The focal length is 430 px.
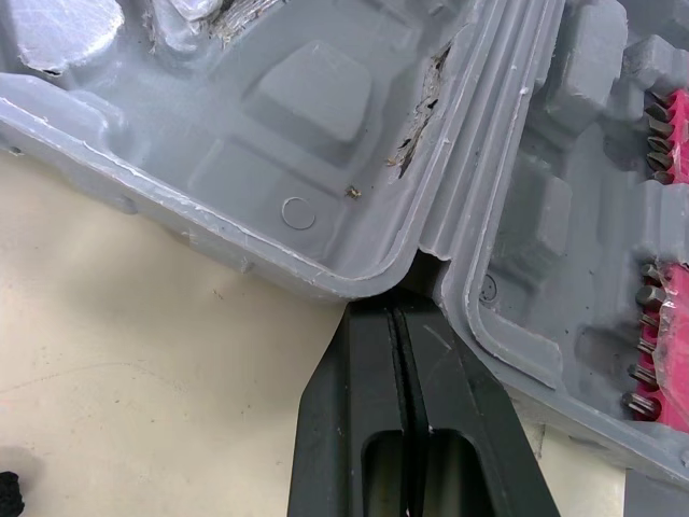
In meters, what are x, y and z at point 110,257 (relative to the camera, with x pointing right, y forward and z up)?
(-0.052, 0.093, 0.000)

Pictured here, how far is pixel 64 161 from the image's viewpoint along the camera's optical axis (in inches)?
2.81

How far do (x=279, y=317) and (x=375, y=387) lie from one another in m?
0.043

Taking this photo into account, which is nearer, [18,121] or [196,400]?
[18,121]

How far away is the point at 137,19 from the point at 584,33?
5.16 inches

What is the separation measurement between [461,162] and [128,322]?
80 millimetres

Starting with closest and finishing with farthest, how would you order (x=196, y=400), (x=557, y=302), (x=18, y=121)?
(x=18, y=121) < (x=196, y=400) < (x=557, y=302)

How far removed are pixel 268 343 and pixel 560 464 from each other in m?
0.081

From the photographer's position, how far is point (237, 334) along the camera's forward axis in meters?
0.096

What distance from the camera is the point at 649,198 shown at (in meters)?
0.128

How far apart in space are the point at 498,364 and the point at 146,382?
0.072 meters

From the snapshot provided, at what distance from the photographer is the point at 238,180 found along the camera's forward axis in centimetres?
10.0

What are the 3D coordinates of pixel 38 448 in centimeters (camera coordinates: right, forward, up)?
(-5.9, 7.9, -3.6)

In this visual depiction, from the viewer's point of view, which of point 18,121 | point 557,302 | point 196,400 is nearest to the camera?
point 18,121

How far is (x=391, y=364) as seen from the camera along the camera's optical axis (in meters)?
0.066

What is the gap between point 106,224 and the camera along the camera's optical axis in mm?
94

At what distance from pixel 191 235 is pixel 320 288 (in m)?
0.027

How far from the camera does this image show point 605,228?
0.130 metres

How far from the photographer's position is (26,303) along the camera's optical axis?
85mm

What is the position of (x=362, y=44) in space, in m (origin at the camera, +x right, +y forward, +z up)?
(0.004, 0.126, 0.064)

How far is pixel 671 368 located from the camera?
105mm

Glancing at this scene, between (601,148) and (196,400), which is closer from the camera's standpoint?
(196,400)

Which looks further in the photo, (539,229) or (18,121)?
(539,229)
